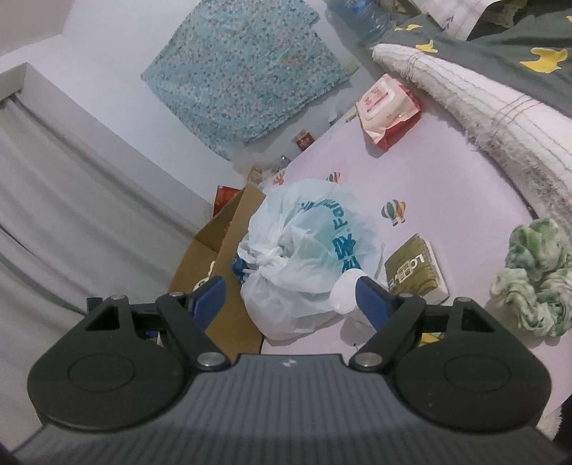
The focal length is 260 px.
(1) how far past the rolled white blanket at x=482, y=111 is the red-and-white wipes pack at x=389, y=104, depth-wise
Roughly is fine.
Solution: 204 millimeters
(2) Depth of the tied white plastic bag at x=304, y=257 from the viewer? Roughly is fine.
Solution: 316 millimeters
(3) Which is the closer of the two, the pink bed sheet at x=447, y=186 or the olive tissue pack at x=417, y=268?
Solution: the olive tissue pack
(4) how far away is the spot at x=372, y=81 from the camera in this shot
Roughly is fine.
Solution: 1757 millimeters
